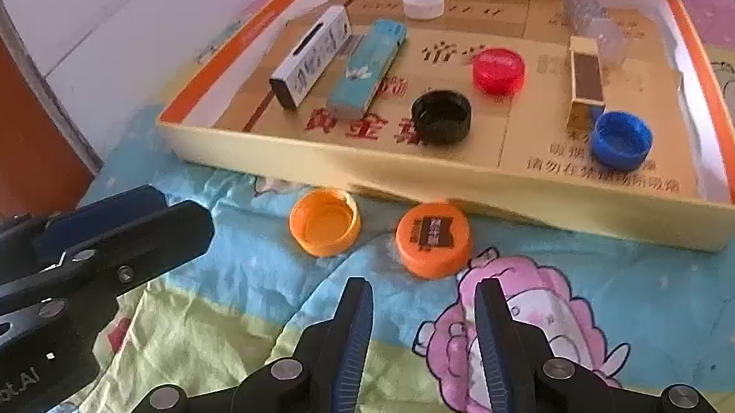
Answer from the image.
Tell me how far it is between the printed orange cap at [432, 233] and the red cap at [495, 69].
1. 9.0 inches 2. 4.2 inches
2
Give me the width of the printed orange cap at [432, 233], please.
1.2 inches.
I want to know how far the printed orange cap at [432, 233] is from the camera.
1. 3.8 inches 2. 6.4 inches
2
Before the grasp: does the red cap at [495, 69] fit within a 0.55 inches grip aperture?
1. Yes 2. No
2
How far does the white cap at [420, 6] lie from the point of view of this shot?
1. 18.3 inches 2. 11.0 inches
2
